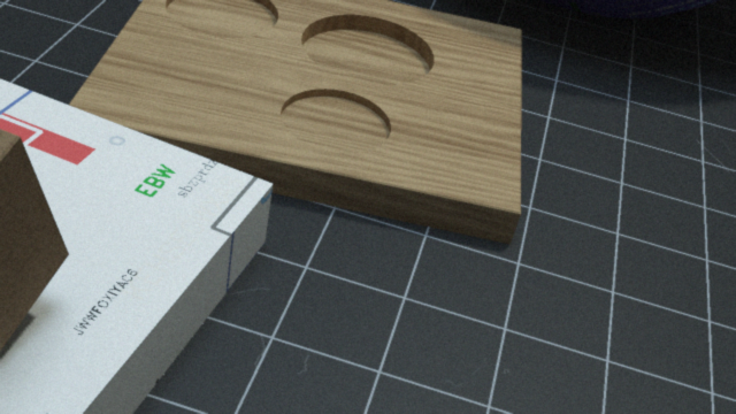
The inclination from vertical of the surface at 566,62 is 90 deg.
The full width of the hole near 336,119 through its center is 1.5 inches.
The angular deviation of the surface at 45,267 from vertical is 0 deg.
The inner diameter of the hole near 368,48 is 2.0 inches.
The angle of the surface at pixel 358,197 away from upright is 0 deg.
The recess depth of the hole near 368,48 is 0.3 inches.
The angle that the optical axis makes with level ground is 39 deg.
